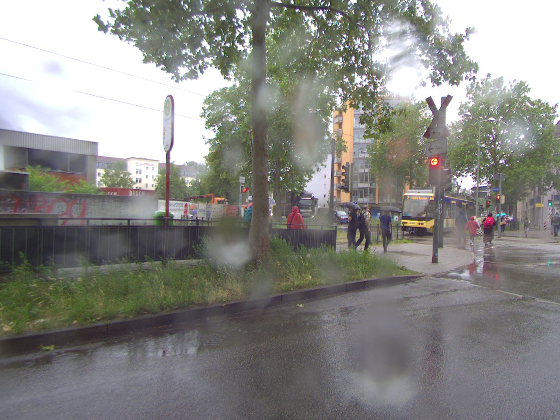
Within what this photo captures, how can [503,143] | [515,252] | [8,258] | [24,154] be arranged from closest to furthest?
[8,258]
[515,252]
[24,154]
[503,143]

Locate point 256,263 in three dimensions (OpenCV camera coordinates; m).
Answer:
(-0.45, 1.00, 6.81)

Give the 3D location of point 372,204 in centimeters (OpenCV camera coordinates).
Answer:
(1844, -93, 6709)

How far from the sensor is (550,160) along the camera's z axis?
32224 millimetres

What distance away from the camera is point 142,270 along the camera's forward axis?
6757 millimetres

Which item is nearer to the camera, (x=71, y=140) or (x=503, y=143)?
(x=71, y=140)

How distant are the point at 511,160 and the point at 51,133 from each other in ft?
124

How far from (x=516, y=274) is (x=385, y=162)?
158 feet

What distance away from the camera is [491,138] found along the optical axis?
37.3 metres

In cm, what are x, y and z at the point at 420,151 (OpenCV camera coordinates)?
(442, -176, 1054)

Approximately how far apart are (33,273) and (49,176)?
1240 cm

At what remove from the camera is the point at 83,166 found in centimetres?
2123

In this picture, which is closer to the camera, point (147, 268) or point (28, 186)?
point (147, 268)

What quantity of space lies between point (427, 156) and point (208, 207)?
81.6ft

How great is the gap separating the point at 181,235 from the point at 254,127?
2.79 metres

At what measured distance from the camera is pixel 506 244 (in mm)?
15100

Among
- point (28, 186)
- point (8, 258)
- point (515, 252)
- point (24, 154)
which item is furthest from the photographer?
point (24, 154)

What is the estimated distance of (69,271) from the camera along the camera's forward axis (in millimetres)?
6479

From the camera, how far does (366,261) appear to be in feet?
28.6

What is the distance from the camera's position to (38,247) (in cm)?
615

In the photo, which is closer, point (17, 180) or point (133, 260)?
point (133, 260)

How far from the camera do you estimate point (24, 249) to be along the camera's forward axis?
6.06 metres

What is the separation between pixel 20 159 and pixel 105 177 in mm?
37394
